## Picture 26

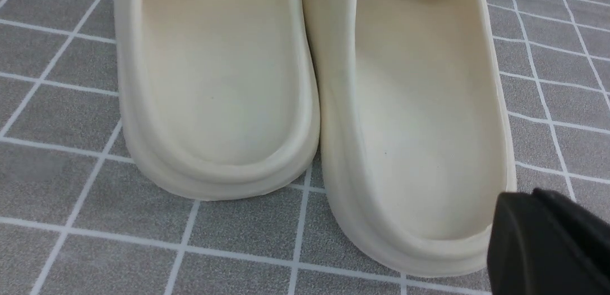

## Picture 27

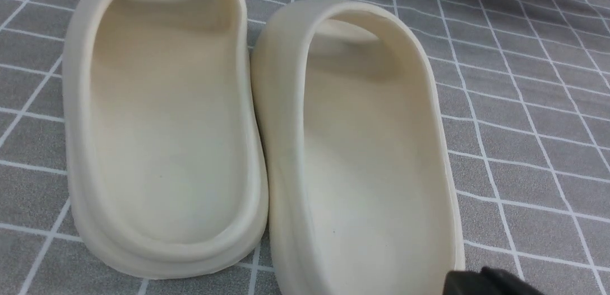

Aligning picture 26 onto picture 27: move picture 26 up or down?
down
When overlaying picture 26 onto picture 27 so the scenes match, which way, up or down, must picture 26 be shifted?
down
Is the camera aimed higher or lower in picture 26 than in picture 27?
lower
